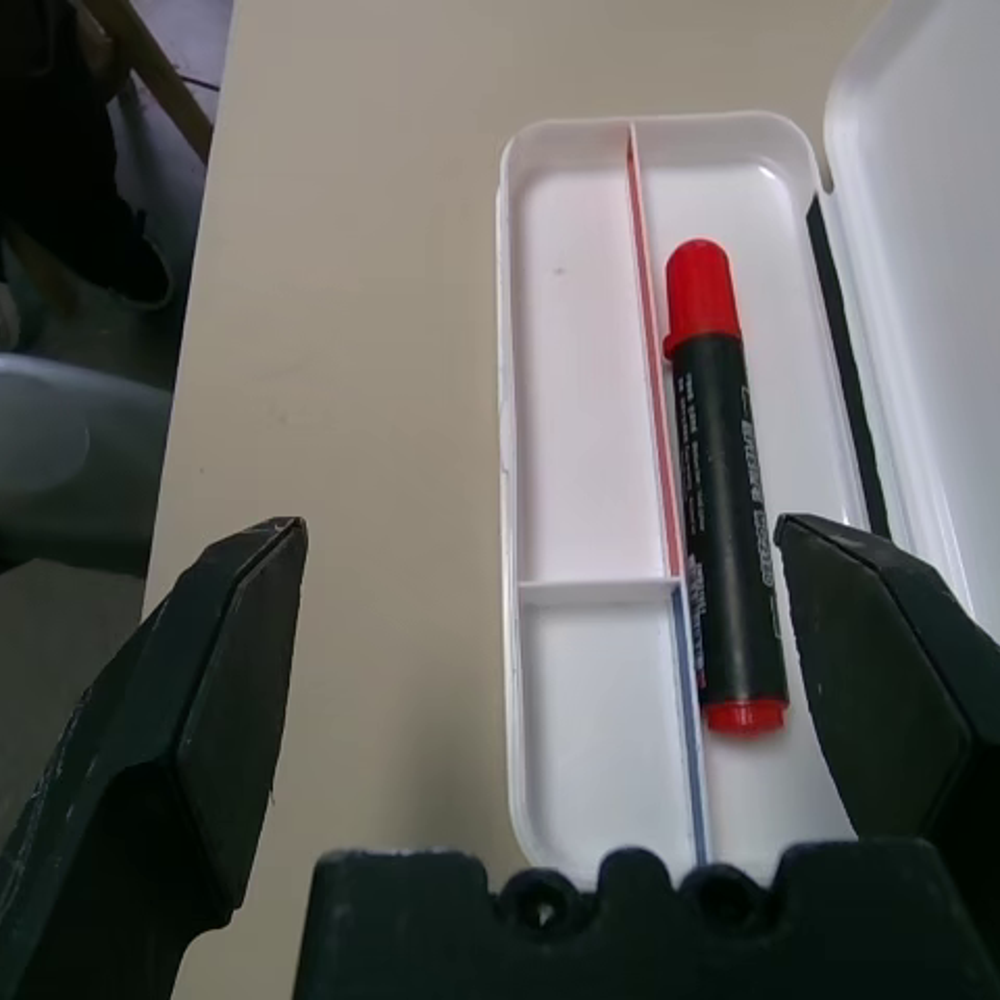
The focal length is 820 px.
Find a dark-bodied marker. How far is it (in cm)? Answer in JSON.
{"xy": [726, 528], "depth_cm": 17.5}
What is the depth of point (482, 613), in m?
0.193
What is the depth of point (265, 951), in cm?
16.9
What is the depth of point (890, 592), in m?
0.094
